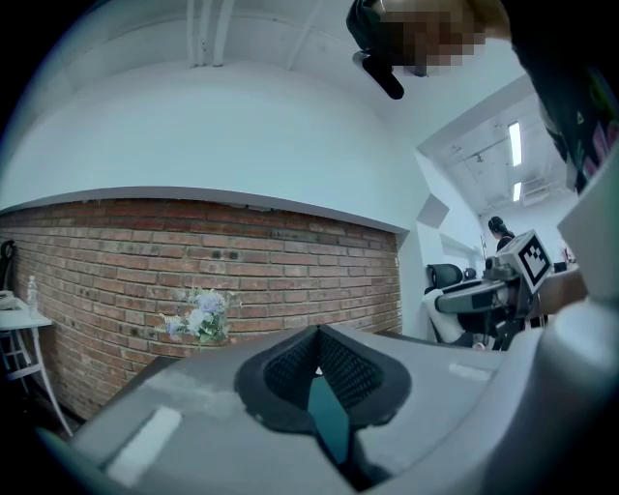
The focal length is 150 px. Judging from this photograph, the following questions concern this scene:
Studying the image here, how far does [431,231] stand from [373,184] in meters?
0.64

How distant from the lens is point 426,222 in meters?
0.94

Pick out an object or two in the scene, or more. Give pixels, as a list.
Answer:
- teal box (329, 418)

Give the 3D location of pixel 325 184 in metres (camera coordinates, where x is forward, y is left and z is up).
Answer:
(0.678, -0.058, 0.327)

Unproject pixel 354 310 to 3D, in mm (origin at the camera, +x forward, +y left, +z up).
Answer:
(764, -227, -335)

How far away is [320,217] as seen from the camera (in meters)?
0.80

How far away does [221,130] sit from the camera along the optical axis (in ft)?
1.66

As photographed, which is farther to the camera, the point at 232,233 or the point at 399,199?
the point at 399,199

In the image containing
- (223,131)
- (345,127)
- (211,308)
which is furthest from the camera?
(345,127)

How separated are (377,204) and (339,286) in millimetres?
532

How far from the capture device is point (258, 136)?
1.897 feet

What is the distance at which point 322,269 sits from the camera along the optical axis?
73.7 cm

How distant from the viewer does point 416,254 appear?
87.7cm

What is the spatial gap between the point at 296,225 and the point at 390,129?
4.857 ft

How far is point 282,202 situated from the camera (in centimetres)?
60.4

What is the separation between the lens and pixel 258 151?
0.56m

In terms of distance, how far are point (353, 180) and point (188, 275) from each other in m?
0.94

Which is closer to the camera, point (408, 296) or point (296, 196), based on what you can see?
point (296, 196)
